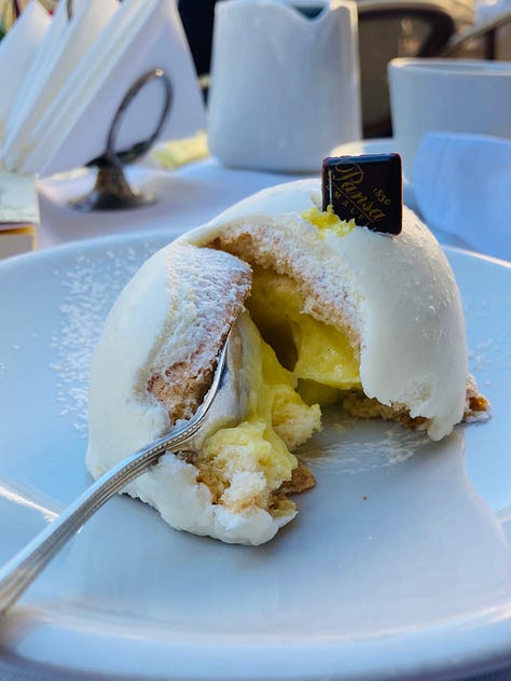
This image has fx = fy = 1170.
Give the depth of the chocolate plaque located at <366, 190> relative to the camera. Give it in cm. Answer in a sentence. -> In this image, the depth of the chocolate plaque located at <366, 190> is roughly 29.9 cm.
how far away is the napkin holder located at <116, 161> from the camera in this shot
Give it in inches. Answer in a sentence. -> Looking through the camera, the napkin holder located at <116, 161> is about 19.1 in away.
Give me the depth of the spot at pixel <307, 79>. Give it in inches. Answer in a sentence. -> In this image, the depth of the spot at pixel <307, 79> is roughly 20.5 in.
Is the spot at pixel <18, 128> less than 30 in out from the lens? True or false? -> true
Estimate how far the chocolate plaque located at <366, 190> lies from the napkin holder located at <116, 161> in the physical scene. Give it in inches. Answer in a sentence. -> The napkin holder located at <116, 161> and the chocolate plaque located at <366, 190> sit about 8.2 in from each other.
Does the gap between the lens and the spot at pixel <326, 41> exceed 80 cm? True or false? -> false
